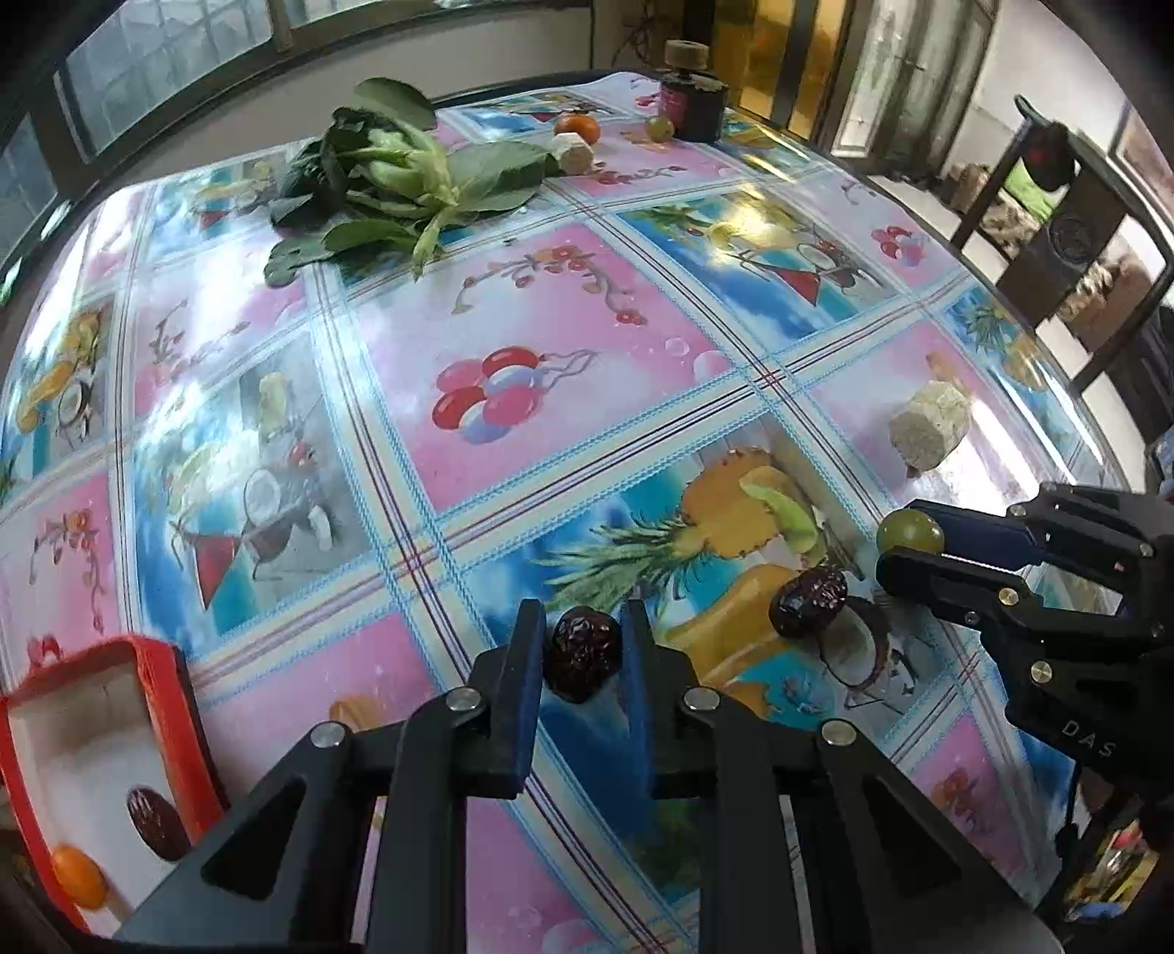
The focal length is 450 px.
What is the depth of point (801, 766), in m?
0.063
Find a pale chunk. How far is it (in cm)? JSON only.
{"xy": [573, 153], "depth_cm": 22.8}
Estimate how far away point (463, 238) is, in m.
0.208
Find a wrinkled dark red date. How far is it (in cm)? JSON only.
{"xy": [582, 657], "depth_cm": 11.3}
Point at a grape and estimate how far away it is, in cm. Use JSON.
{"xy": [658, 128], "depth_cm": 26.6}
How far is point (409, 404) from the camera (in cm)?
16.1
